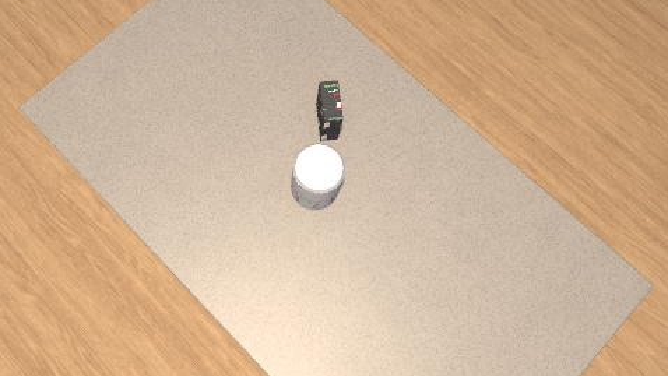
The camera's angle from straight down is 16 deg.
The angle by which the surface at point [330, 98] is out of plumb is 89 deg.
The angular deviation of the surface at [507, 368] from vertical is 90 deg.
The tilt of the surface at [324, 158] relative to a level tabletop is 0 deg.
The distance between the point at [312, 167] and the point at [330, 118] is 8.9 centimeters.
